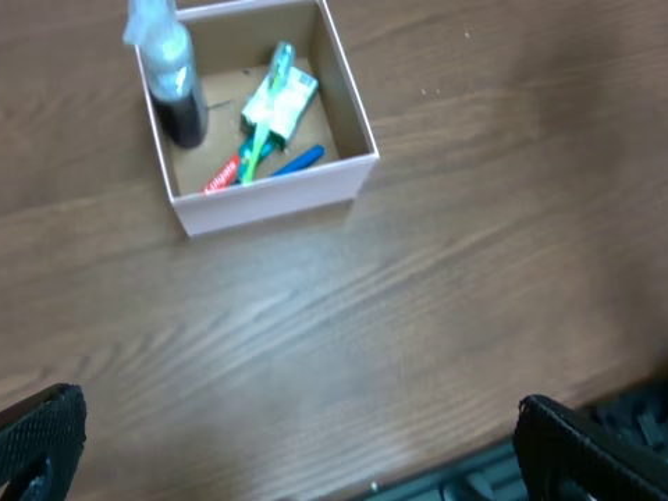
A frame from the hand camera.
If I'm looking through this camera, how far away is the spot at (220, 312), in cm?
44.7 cm
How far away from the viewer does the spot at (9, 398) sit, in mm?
395 mm
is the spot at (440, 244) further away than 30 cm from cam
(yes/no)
yes
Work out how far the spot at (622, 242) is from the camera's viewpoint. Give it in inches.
21.4 in
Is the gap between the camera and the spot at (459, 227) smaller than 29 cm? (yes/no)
no
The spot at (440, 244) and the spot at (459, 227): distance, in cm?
3.1 cm
